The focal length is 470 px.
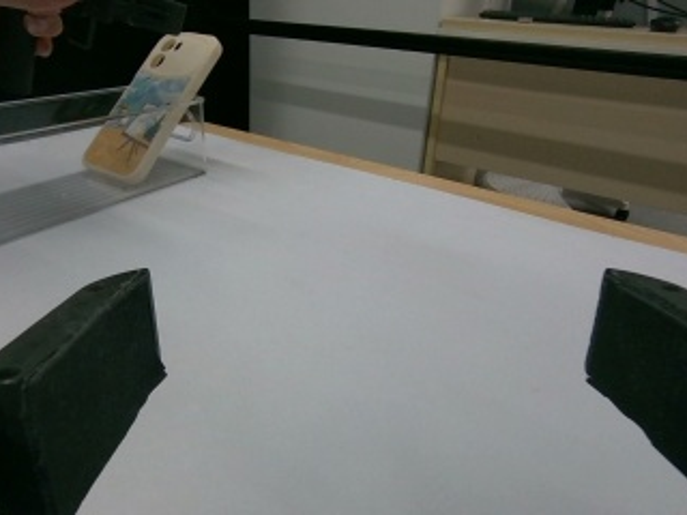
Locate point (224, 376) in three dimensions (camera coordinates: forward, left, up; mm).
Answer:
(225, 58, -58)

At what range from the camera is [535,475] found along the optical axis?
18.7 cm

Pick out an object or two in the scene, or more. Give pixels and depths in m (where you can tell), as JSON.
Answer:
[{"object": "clear stand", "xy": [13, 204]}, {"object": "phone case", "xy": [153, 101], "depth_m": 0.433}]

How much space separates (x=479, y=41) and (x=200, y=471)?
1.101 meters

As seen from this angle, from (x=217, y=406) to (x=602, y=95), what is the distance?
1.373 meters

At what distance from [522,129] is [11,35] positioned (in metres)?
1.338

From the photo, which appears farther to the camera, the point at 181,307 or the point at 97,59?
the point at 97,59

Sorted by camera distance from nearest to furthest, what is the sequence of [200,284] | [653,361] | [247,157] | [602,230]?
[653,361] → [200,284] → [602,230] → [247,157]

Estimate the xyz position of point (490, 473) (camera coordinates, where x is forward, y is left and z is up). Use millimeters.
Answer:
(187, -58, -86)

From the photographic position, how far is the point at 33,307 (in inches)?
10.30

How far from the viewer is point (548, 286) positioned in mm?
313

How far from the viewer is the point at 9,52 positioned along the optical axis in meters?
0.326

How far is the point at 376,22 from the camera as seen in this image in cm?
144.5

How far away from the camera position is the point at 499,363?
0.802ft

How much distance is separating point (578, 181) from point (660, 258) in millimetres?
1134

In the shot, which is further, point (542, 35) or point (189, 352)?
point (542, 35)

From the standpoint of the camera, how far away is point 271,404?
21.2cm

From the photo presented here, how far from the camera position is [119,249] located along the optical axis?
1.072 feet
